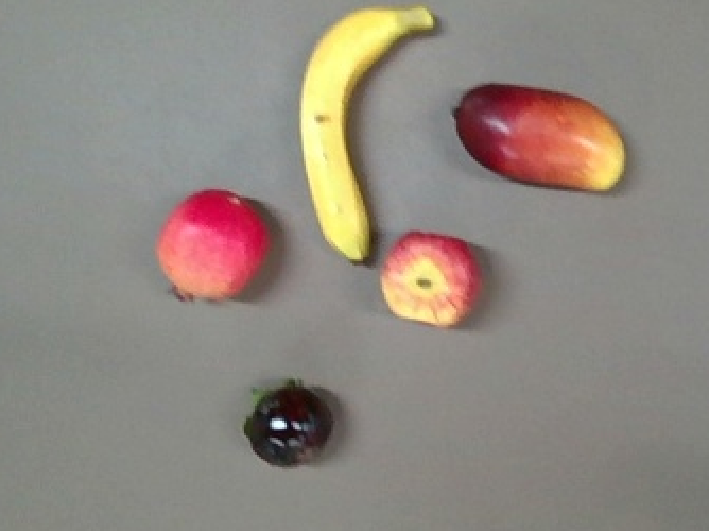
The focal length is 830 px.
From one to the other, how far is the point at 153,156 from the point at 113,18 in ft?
0.37

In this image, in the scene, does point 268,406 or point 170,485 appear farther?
point 170,485

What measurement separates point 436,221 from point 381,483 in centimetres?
20.5

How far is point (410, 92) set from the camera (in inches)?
24.43

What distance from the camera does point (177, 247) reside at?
0.60 metres

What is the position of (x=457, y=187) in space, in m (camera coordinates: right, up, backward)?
(0.078, 0.058, -0.614)

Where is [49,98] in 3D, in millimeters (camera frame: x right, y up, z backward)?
(-239, 132, -690)

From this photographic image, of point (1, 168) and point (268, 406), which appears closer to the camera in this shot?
point (268, 406)

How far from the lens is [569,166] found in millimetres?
552

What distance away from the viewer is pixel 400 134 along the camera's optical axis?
0.62m

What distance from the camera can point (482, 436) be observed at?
613 mm

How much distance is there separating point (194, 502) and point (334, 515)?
0.12 metres

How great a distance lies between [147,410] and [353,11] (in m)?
0.35

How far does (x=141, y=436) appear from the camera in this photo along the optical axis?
68.1 cm

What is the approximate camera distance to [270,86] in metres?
0.65

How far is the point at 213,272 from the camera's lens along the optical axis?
0.60 meters

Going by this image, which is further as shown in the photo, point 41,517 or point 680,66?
point 41,517

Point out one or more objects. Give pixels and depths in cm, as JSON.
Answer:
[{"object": "banana", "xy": [336, 132], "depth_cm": 60.0}]
